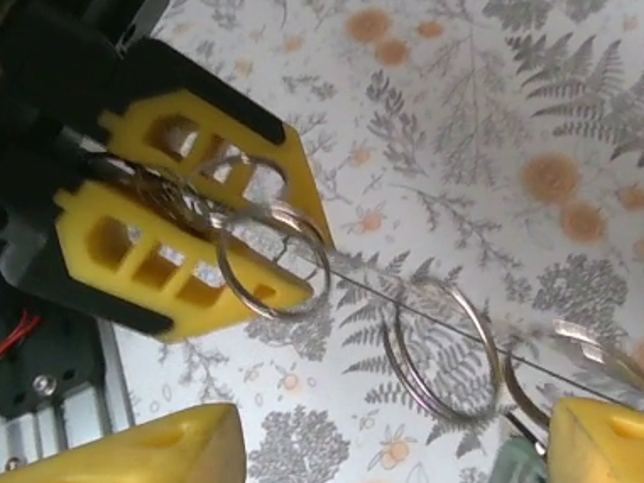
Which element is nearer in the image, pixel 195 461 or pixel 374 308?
pixel 195 461

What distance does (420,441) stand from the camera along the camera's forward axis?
396mm

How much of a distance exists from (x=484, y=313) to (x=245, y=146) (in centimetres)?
30.1

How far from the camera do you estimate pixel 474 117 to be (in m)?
0.489

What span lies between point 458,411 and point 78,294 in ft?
0.980

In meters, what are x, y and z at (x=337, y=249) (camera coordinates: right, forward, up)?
(0.011, 0.467, -0.005)

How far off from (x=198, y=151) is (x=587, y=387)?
1.041 feet

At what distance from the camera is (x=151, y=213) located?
14.7cm

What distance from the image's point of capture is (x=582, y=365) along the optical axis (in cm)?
39.1

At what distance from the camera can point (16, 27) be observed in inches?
5.18

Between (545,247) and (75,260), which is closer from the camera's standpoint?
(75,260)

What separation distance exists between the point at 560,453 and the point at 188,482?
4.8 centimetres

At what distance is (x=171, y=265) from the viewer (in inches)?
6.19

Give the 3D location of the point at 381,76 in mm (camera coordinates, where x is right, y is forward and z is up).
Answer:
(48, 529, 135)

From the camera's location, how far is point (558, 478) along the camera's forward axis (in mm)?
91

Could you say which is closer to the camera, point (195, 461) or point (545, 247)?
point (195, 461)

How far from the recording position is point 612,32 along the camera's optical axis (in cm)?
49.3

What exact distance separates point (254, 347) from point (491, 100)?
0.252m

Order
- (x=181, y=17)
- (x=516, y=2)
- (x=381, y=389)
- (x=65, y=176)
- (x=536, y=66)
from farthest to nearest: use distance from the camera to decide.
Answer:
(x=181, y=17) > (x=516, y=2) > (x=536, y=66) > (x=381, y=389) > (x=65, y=176)

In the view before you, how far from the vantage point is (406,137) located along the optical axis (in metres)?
0.496

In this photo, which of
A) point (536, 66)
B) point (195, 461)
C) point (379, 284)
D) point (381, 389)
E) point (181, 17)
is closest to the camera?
point (195, 461)

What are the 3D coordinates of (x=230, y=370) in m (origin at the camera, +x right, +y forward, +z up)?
(-0.058, 0.447, -0.083)

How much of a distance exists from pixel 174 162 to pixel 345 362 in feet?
0.985
